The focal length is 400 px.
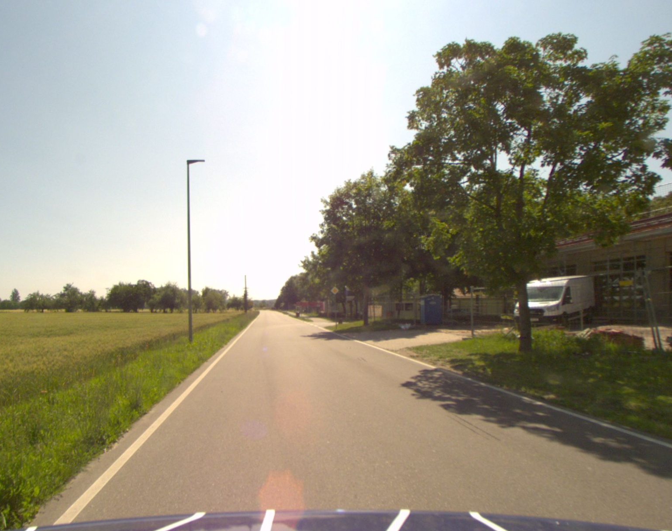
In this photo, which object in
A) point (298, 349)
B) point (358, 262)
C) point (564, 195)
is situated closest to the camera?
point (564, 195)

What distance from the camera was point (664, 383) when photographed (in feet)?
25.7

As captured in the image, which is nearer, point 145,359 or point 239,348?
point 145,359

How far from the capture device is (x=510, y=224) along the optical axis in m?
11.7

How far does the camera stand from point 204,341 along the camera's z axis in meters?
16.0

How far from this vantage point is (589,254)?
27.8m

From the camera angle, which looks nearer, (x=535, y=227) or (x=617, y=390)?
(x=617, y=390)

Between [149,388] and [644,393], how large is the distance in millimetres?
8697

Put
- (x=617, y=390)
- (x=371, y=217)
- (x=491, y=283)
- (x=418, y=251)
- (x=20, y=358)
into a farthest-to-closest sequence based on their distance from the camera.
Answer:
(x=371, y=217)
(x=418, y=251)
(x=491, y=283)
(x=20, y=358)
(x=617, y=390)

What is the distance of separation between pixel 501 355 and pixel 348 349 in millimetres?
5485

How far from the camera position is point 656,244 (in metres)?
23.7

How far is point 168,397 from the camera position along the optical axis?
23.3 ft

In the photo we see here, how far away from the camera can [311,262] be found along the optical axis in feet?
229

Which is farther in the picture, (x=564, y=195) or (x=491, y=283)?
(x=491, y=283)

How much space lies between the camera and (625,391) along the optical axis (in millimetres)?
7792

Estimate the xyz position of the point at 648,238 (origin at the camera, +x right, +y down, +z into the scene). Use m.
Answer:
(14.08, -1.05, 21.37)

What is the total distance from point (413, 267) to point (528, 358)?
57.4 ft

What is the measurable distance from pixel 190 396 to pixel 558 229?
10.5m

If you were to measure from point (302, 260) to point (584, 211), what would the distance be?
62236 millimetres

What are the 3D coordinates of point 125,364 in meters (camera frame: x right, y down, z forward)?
(-6.37, 2.95, 10.87)

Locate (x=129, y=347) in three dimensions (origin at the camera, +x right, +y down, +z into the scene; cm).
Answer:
(-666, 260, 1164)

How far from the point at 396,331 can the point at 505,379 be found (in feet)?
44.2

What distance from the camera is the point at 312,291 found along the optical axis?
70989 mm
